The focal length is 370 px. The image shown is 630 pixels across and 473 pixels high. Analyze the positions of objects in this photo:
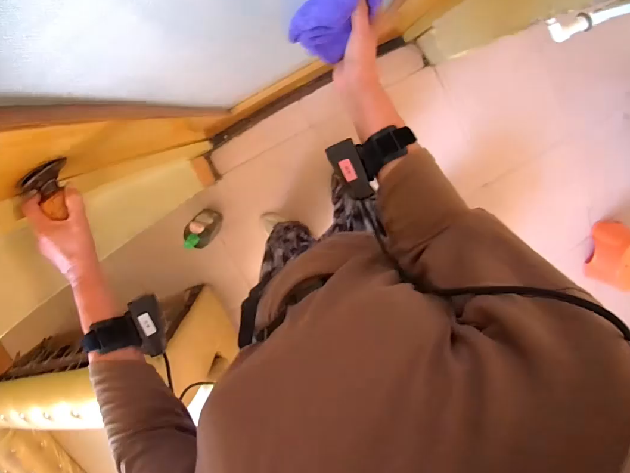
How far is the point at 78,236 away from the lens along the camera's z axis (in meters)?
0.341

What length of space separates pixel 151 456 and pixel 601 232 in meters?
1.776

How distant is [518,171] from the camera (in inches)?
46.89

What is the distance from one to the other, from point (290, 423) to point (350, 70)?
0.354 m

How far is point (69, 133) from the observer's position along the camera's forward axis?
29.8 cm

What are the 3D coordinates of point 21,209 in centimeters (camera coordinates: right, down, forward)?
(-33.4, -2.4, 32.2)

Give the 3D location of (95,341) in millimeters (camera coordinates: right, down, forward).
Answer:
(-235, 121, 339)

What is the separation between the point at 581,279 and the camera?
1.374m

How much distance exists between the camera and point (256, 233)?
50.84 inches

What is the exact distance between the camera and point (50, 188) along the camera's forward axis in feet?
1.129

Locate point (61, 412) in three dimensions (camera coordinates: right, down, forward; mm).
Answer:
(-697, 528, 776)

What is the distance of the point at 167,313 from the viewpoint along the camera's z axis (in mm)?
1160

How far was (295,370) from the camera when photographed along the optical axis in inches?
9.96

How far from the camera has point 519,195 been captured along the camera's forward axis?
1226 mm

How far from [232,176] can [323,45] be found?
36.32 inches
